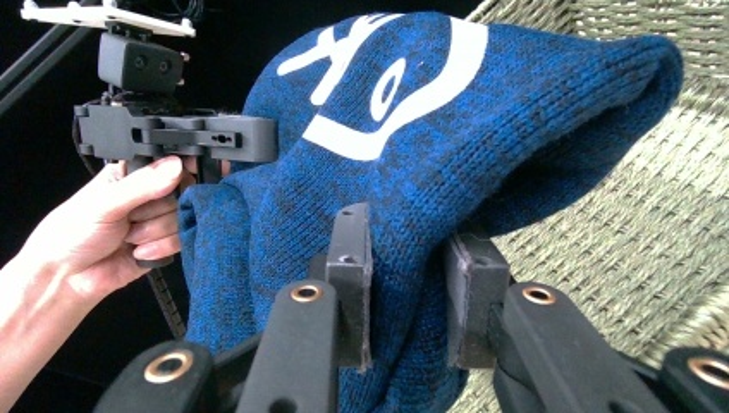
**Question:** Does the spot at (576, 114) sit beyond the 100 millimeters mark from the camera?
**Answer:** No.

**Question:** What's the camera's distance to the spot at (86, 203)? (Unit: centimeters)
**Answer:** 22.3

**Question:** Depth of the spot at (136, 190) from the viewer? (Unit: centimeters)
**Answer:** 21.3

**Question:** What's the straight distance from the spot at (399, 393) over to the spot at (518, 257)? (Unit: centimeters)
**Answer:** 22.6

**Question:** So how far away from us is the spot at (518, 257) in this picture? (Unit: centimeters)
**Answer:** 28.6

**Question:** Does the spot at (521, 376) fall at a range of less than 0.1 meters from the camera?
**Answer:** Yes.

